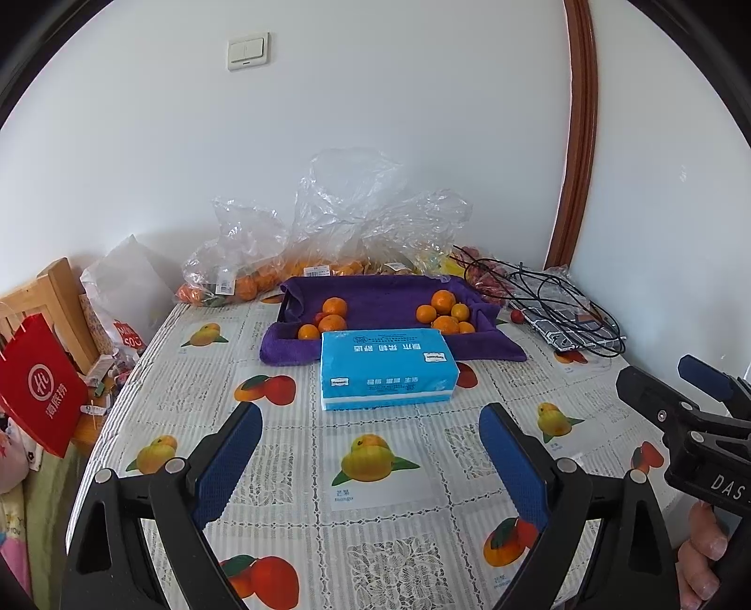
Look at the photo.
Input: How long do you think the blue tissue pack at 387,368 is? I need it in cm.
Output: Maybe 15.3 centimetres.
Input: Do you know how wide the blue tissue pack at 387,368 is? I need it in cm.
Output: The blue tissue pack at 387,368: about 9.4 centimetres.
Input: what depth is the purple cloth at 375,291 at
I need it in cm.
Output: Somewhere near 56.0 centimetres.
